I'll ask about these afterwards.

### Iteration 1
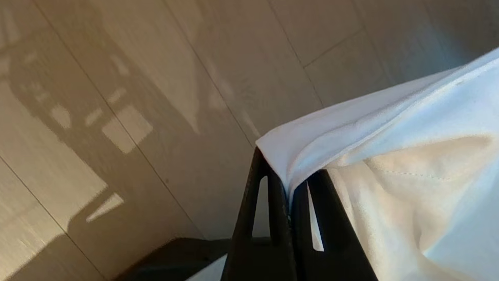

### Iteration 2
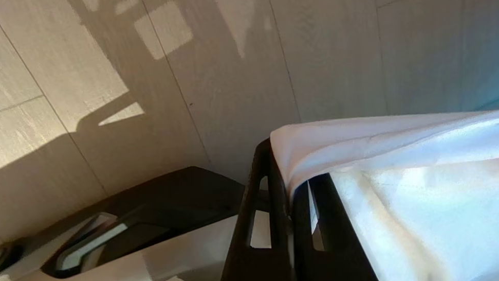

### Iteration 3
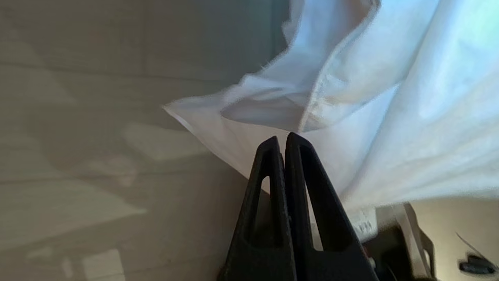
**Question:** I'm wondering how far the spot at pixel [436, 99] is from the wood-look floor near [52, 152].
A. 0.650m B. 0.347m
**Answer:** A

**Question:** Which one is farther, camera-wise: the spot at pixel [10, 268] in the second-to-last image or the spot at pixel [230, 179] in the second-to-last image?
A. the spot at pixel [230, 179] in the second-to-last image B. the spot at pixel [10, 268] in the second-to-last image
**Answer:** A

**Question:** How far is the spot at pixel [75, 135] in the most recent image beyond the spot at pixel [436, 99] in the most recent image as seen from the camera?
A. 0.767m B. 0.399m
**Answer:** B

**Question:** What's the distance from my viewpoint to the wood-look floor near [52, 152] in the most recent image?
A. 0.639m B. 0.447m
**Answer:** A

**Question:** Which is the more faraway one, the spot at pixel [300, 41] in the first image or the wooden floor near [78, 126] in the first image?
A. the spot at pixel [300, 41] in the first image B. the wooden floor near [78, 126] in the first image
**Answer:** A

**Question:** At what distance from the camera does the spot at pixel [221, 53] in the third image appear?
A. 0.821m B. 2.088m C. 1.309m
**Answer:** A

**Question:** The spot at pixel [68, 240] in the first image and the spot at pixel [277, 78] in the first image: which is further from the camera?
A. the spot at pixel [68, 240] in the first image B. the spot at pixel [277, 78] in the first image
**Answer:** B

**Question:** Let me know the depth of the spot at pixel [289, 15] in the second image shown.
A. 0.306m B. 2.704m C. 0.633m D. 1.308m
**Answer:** C

